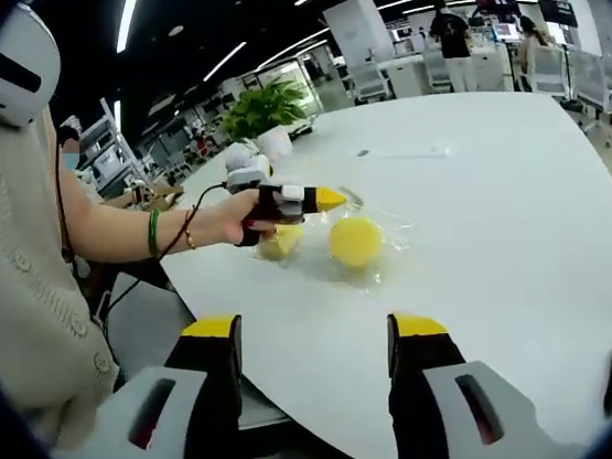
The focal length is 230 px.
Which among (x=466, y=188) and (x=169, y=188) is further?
(x=169, y=188)

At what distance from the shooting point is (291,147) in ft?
3.258

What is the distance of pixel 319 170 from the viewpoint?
682 millimetres

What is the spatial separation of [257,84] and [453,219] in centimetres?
607.3

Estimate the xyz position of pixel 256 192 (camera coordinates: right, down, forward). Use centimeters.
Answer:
(-7.3, -5.4, 33.5)

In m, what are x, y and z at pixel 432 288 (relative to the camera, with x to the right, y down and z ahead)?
(0.162, 0.078, 0.262)

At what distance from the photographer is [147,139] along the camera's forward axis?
4.837 m

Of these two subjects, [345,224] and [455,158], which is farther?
[455,158]

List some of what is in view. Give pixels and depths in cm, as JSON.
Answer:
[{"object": "yellow silicone blocks", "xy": [354, 241], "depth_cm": 31.0}]

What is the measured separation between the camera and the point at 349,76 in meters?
3.071

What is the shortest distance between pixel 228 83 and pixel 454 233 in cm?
654.1

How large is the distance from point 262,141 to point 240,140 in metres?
0.198

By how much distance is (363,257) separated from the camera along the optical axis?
0.313 m

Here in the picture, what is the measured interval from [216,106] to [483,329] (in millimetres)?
6520

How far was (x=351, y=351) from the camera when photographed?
25.4cm

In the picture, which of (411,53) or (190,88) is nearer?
(411,53)

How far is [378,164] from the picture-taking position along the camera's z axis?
0.552 meters

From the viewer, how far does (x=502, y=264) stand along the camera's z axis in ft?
0.733
